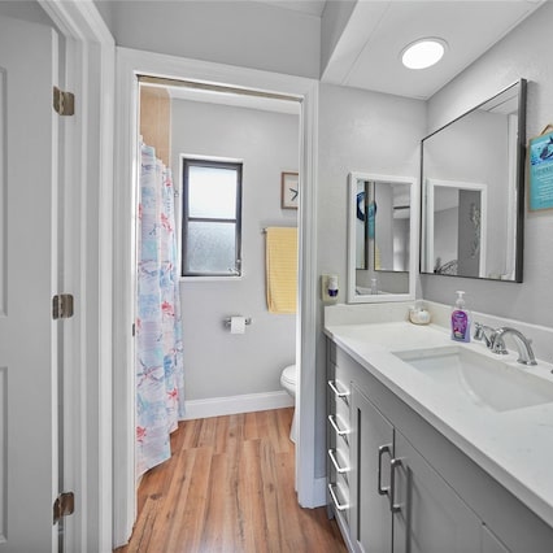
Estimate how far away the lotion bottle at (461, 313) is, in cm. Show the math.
Endpoints: (460, 290), (460, 342)
Real size ~ 21.6 cm
Size in pixels = 342 - 290 = 52 px
Focal length ~ 320 px
Distance from the camera = focal length * real size / size in pixels = 320 * 21.6 / 52 = 132.9 cm
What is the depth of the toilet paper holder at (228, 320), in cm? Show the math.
Endpoints: (222, 322), (252, 321)
Real size ~ 23.9 cm
Size in pixels = sqrt((252 - 222)**2 + (322 - 321)**2) = 30 px
Distance from the camera = focal length * real size / size in pixels = 320 * 23.9 / 30 = 254.9 cm
